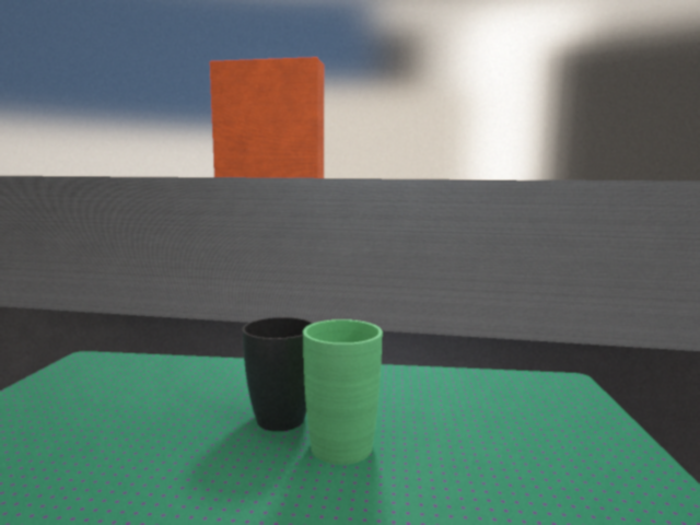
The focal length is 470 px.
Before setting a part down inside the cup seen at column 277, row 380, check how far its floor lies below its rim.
About 8.4 centimetres
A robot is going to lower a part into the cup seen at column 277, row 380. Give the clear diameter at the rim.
About 6.0 centimetres
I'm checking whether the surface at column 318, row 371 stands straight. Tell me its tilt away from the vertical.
About 1 deg
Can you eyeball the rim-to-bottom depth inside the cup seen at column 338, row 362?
About 9.5 centimetres
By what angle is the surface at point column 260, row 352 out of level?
About 89 deg
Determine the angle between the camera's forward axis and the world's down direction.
About 81 deg
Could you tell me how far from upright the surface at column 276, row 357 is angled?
About 2 deg
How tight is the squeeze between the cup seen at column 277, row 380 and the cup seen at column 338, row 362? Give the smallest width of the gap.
About 0.9 centimetres
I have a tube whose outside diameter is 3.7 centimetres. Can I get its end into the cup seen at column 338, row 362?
Yes
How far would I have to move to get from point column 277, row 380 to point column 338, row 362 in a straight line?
About 7.5 centimetres
